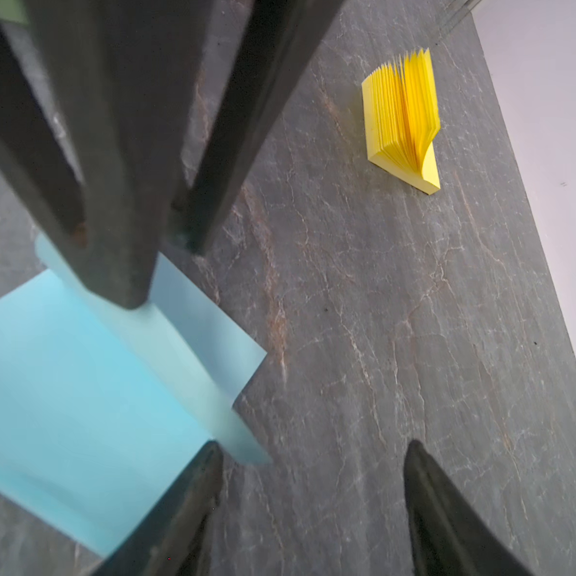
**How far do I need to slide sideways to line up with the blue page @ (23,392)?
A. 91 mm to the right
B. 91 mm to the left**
B.

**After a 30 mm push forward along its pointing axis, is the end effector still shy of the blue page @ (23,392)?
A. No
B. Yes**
A.

